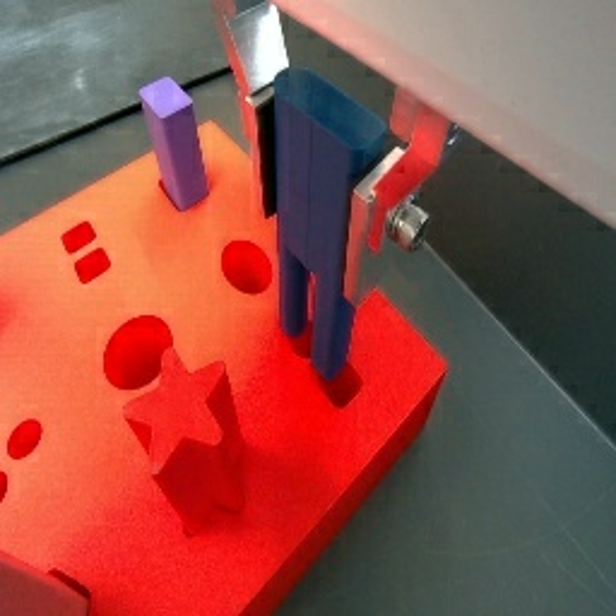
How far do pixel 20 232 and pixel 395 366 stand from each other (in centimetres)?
24.1

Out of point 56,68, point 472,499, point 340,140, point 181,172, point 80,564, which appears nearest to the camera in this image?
point 340,140

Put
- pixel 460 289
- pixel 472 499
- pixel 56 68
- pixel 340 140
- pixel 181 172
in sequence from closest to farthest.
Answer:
pixel 340 140 → pixel 472 499 → pixel 181 172 → pixel 460 289 → pixel 56 68

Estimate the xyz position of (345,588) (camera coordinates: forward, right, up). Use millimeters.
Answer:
(185, 22, -104)

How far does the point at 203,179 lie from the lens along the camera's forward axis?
244 mm

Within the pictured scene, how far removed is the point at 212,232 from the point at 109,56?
0.866ft

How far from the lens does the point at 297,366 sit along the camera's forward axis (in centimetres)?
18.8

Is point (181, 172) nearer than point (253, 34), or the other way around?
point (253, 34)

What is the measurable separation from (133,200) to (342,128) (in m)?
0.188

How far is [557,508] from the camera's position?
0.200 m

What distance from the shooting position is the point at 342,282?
14.1 cm

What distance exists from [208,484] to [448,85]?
0.121m

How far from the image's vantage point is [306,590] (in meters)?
0.185

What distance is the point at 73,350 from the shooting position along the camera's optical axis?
0.195m

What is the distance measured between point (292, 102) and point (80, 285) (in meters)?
0.163

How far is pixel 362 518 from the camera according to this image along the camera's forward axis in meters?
0.200

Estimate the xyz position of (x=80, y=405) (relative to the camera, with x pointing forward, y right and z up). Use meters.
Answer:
(0.180, -0.106, -0.035)

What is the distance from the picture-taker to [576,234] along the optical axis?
0.692ft

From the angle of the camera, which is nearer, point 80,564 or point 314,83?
point 314,83

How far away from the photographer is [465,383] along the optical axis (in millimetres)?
237

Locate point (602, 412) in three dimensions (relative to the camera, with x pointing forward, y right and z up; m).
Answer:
(0.218, 0.177, -0.046)

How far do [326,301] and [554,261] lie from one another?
160mm

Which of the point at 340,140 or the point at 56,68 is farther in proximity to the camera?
the point at 56,68
